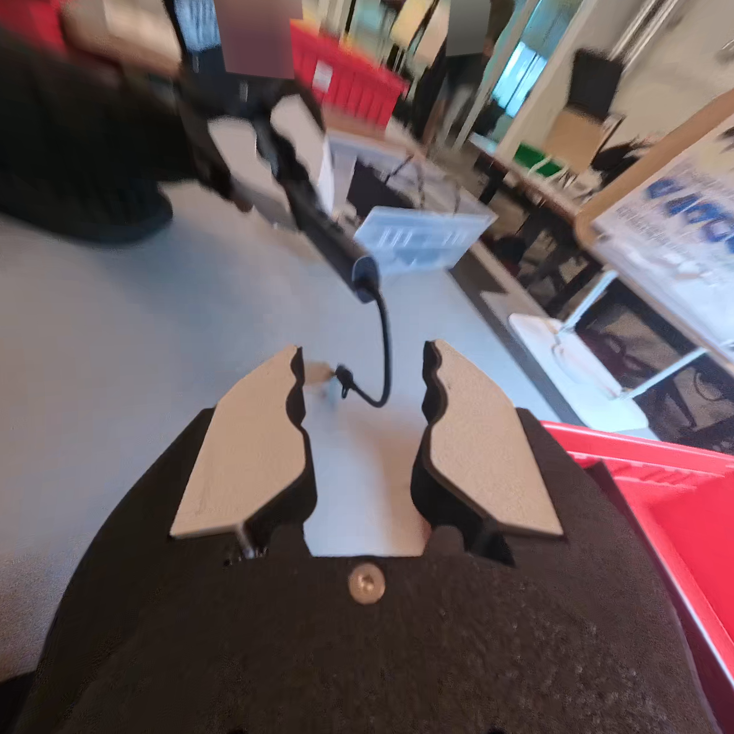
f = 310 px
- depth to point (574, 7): 380.4 centimeters
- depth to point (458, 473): 7.2 centimeters
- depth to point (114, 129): 27.9 centimeters
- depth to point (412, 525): 23.5 centimeters
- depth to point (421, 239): 43.7 centimeters
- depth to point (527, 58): 419.4 centimeters
